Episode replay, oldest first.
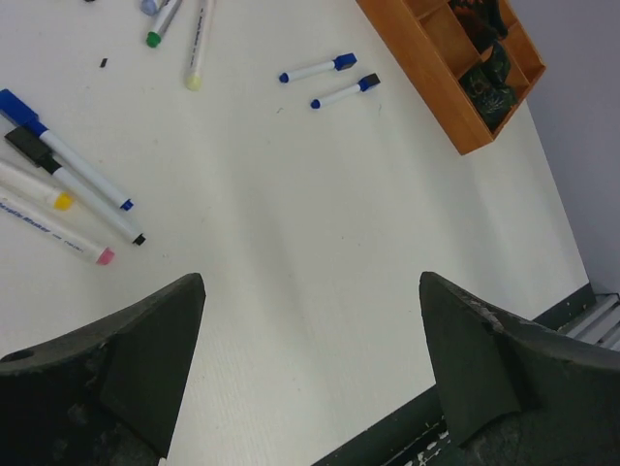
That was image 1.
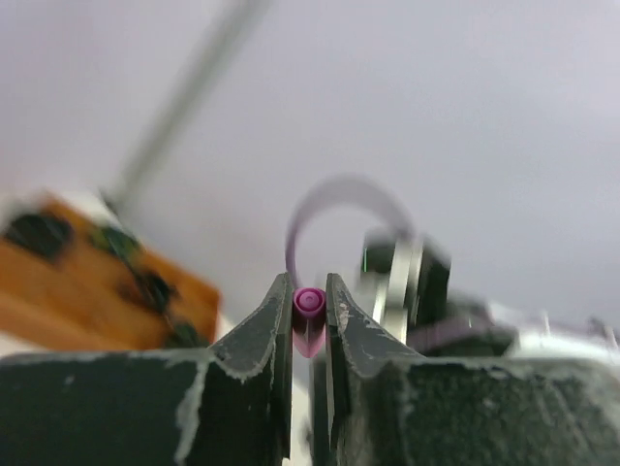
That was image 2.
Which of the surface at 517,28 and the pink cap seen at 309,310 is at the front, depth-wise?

The pink cap seen at 309,310

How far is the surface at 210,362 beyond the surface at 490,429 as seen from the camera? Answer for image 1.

Around 18.9 cm

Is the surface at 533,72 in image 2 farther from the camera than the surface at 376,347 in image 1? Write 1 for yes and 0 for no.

1

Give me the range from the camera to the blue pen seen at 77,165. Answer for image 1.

Around 25.3 cm

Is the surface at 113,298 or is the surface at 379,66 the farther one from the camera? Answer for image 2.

The surface at 379,66

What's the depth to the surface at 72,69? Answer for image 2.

Around 55.0 cm

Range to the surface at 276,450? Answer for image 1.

Around 28.9 cm

